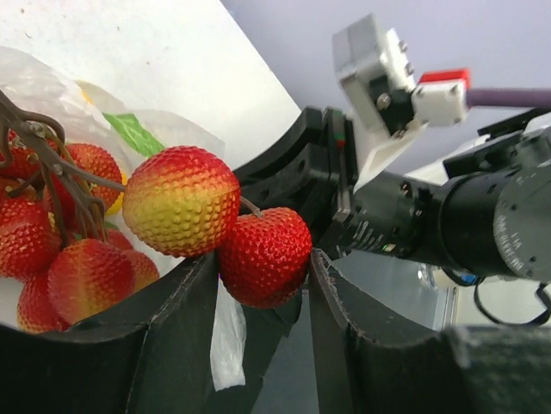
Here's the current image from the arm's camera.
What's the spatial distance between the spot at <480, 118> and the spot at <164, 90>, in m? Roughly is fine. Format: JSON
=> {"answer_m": 0.51}
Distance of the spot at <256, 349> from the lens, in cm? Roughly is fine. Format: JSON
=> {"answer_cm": 49}
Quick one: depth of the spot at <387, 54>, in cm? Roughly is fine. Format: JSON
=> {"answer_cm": 16}
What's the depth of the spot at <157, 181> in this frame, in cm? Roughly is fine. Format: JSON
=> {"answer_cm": 11}
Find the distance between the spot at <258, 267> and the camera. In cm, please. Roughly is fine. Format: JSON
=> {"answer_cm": 13}
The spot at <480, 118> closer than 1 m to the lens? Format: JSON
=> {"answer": true}
